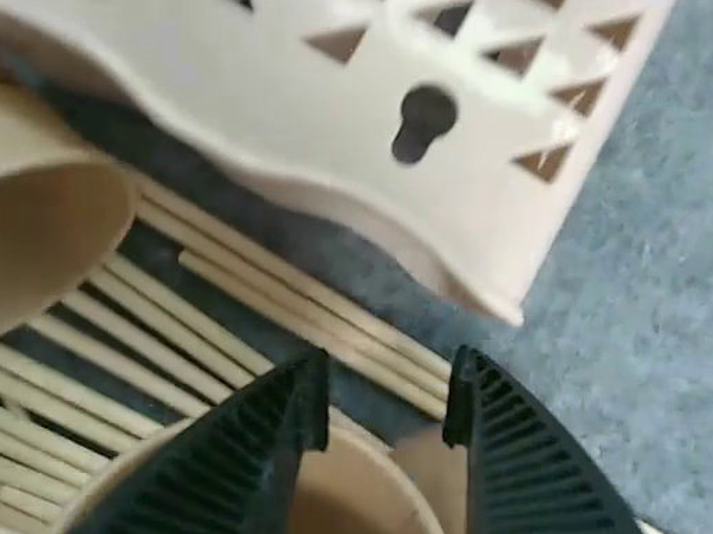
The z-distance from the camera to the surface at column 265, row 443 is 10 centimetres.
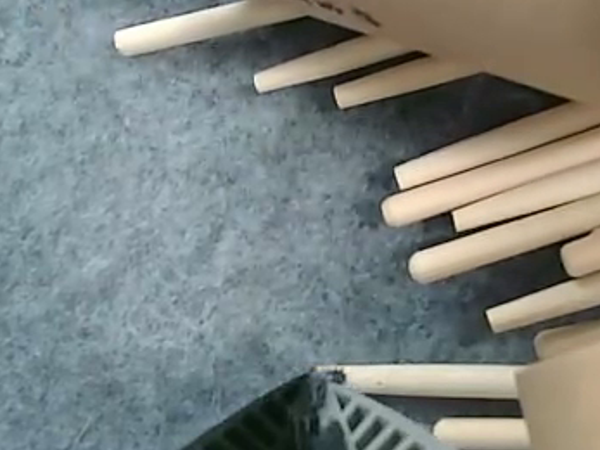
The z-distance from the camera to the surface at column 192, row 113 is 16 centimetres.
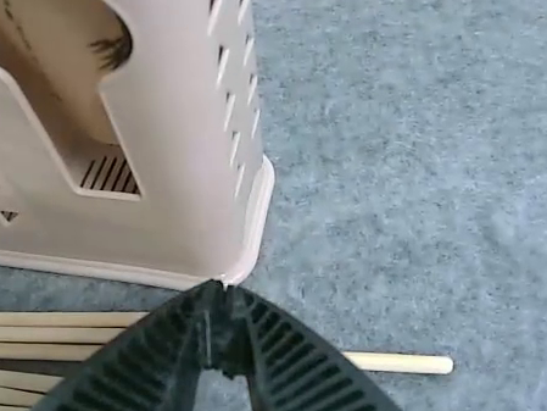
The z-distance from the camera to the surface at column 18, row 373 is 19 centimetres.
